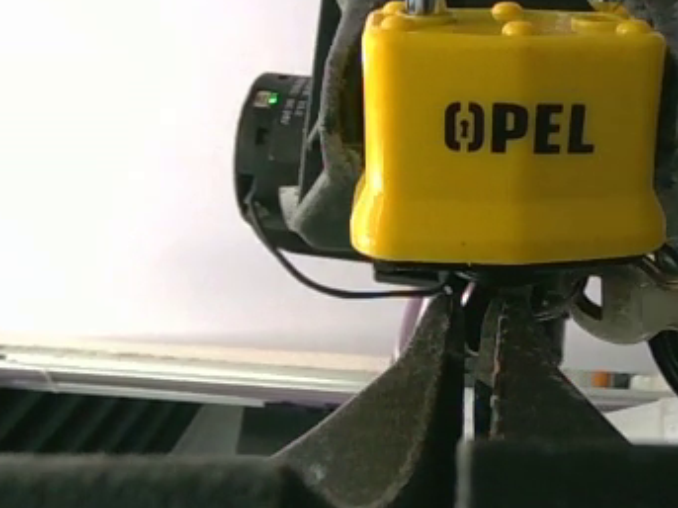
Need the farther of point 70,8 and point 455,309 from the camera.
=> Point 70,8
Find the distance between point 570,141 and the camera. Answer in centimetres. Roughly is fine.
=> 12 cm
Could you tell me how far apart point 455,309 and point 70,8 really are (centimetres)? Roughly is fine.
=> 73 cm
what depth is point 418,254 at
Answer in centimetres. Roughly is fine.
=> 13 cm
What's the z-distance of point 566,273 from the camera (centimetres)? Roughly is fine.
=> 14 cm
